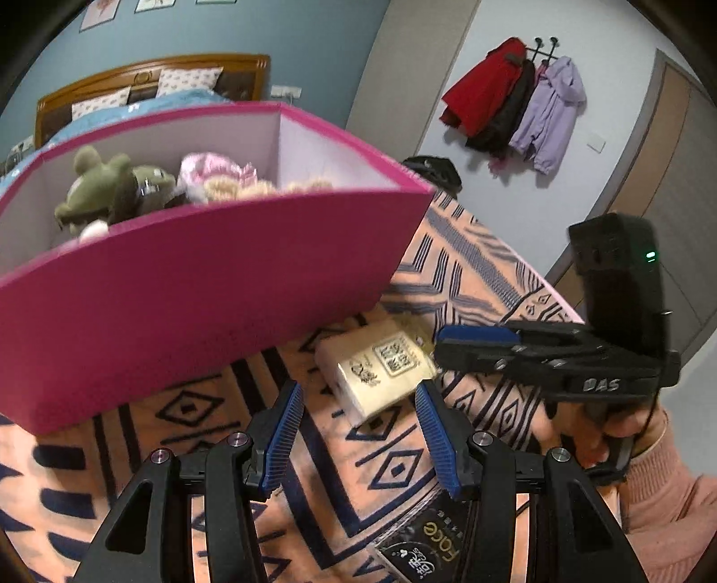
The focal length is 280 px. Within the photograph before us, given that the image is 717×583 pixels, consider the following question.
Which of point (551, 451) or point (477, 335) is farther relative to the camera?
point (477, 335)

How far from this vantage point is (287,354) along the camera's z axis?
173mm

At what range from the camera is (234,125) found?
0.735ft

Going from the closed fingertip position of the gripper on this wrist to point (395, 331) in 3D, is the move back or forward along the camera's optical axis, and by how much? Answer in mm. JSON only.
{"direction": "forward", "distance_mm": 46}

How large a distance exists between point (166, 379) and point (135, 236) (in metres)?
0.093

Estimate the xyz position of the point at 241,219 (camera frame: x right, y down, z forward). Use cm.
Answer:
(-4.3, -3.5, 8.9)

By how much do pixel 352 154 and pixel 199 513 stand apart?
9.99 inches

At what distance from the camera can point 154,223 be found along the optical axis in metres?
0.066

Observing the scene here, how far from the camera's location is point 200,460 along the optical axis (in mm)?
68

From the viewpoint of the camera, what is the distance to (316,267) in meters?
0.138

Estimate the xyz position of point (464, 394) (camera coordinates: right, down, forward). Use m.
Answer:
(0.079, 0.060, 0.194)

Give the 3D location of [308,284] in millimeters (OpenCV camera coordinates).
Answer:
(-28, -17, 145)

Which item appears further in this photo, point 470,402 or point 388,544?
point 470,402

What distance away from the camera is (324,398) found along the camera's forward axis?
0.161 metres

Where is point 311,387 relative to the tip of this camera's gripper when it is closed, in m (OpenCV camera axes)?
(-0.030, 0.008, 0.032)

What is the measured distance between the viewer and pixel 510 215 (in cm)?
127.8

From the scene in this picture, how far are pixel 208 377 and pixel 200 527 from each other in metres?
0.088

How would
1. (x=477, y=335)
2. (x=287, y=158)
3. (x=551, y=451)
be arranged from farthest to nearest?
(x=287, y=158) > (x=477, y=335) > (x=551, y=451)

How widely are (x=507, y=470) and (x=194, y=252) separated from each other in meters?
0.123

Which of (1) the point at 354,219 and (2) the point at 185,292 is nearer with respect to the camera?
(2) the point at 185,292

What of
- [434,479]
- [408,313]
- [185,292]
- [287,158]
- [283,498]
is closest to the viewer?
[185,292]

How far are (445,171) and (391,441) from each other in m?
1.572

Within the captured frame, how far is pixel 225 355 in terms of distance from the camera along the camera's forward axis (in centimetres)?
14.5

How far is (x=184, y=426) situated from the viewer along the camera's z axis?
12.0 cm

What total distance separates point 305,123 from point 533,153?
1.340 m

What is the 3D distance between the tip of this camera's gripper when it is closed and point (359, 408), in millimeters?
17

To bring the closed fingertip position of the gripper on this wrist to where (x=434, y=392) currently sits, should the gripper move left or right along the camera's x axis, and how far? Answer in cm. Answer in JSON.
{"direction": "right", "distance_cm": 3.0}
